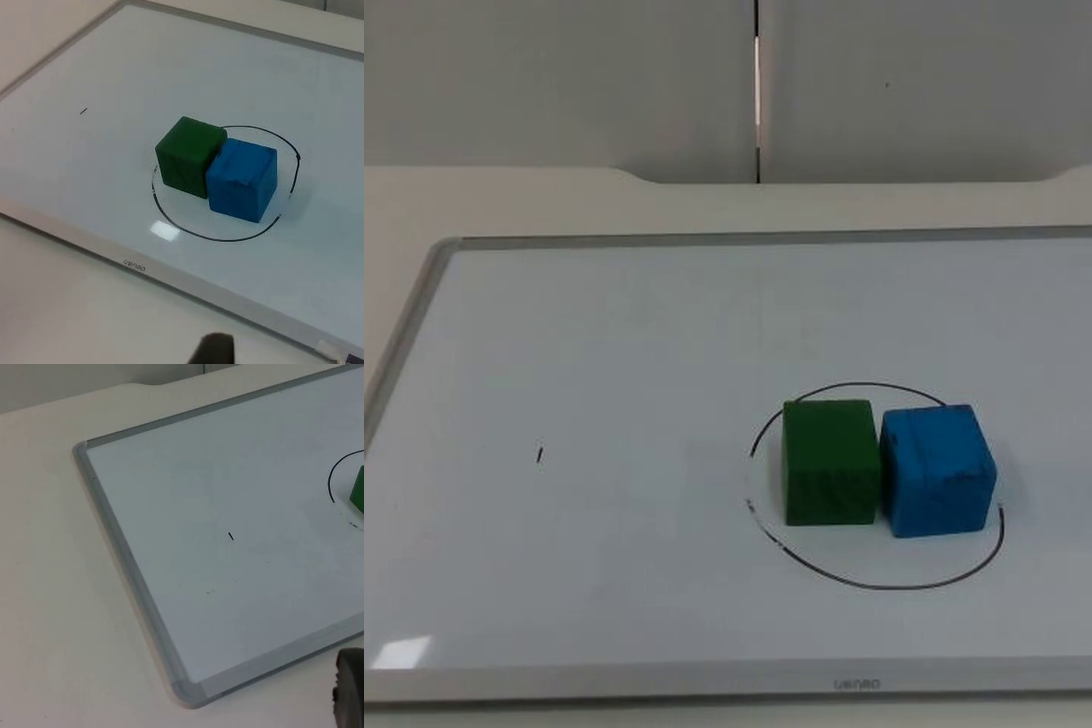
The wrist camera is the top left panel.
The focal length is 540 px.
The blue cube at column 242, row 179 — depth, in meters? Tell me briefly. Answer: Measured from the camera, the blue cube at column 242, row 179 is 0.453 m away.
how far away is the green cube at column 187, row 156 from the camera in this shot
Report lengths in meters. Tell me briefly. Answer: The green cube at column 187, row 156 appears at a camera distance of 0.477 m.
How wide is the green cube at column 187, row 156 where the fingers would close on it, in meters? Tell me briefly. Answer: The width of the green cube at column 187, row 156 is 0.053 m.
